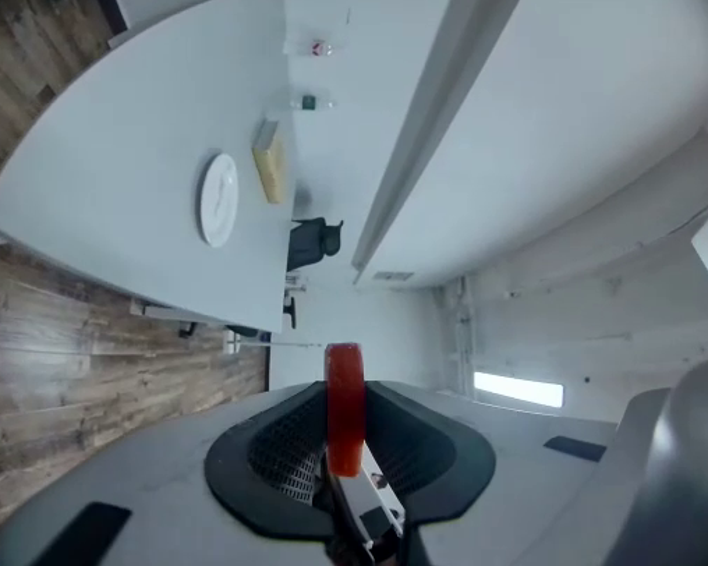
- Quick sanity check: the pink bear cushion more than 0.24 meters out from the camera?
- Not visible.
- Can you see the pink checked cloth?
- No.
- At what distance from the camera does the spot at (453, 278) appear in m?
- About 3.20 meters.
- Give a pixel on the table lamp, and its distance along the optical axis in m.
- Not in frame.
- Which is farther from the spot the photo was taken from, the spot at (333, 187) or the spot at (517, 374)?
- The spot at (517, 374).
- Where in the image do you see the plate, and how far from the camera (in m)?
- (218, 198), 0.31 meters
